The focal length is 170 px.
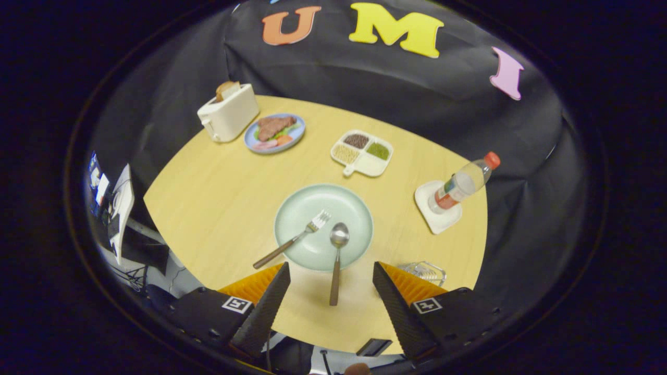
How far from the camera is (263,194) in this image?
0.374 m

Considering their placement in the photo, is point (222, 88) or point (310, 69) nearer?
point (222, 88)

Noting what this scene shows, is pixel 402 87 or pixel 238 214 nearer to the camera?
pixel 238 214

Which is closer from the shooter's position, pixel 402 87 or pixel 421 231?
pixel 421 231

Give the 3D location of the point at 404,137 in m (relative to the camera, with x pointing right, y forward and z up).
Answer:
(0.240, 0.548, 0.222)

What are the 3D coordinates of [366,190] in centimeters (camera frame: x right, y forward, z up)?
(6.8, 40.4, -0.1)

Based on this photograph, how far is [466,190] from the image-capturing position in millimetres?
270

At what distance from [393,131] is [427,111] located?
0.202m

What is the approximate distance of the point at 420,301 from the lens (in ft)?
0.216

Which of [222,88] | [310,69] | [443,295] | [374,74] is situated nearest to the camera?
[443,295]

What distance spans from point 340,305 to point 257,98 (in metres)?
1.027

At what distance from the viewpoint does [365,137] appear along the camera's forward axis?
0.500 m

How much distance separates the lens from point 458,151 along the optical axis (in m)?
0.616

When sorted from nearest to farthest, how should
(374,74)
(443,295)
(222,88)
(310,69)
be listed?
(443,295) < (222,88) < (374,74) < (310,69)

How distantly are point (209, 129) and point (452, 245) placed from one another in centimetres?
78.1

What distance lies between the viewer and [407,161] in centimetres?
47.5

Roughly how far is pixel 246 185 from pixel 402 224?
395 millimetres

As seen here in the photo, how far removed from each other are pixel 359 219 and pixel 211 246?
0.351 m

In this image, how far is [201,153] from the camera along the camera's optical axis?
1.424 feet

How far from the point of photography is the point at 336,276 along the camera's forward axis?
251mm

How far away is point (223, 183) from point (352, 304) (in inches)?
18.00

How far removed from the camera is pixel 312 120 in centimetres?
56.7

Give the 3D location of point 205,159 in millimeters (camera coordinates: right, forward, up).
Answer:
(-444, 420, 119)
